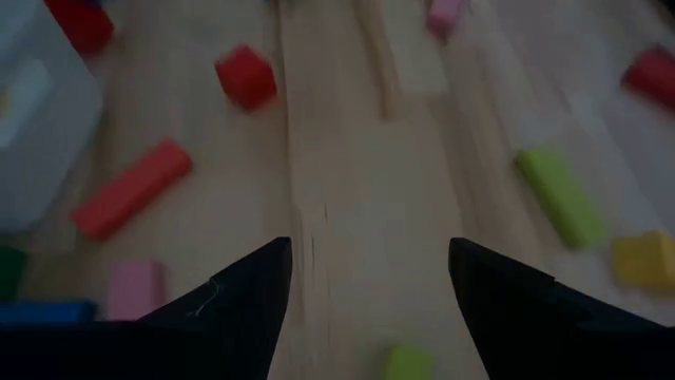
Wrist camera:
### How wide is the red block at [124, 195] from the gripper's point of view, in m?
0.024

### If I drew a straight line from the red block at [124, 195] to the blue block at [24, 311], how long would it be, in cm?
7.7

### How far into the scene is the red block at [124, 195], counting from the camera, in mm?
215

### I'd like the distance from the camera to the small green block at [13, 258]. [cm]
19.8

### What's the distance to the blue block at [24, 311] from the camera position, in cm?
18.2

